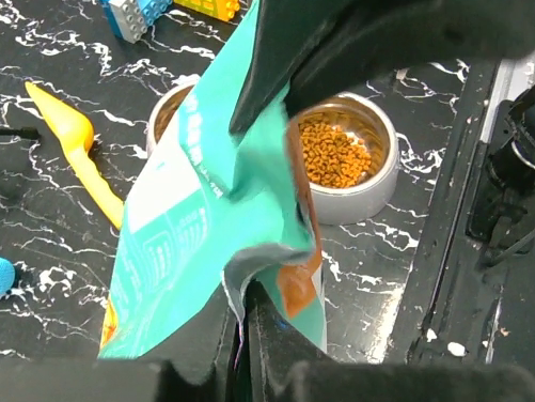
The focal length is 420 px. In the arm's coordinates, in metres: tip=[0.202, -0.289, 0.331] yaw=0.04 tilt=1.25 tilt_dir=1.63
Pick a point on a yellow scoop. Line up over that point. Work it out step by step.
Yellow scoop: pixel (75, 133)
Going straight down, the gripper lands at: (261, 365)
Gap right in the picture ≈ -0.222 m
Gap up in the picture ≈ 0.260 m
Picture right, in the arm's axes = (cos(yaw), sin(yaw)) = (cos(0.04), sin(0.04)) = (0.999, 0.040)
Picture up, in the arm's axes = (-sin(yaw), cos(yaw)) = (-0.040, 0.999)
Move = gap right · picture right + gap up · picture up = -0.222 · (0.999, 0.040) + 0.260 · (-0.040, 0.999) = (-0.232, 0.251) m
Target = tip + move = (0.202, -0.289) + (-0.232, 0.251) = (-0.030, -0.038) m
Distance to move = √((-0.232)² + 0.251²) = 0.342 m
Lined up to begin with (within 0.02 m)? 0.342 ≥ 0.02, so no
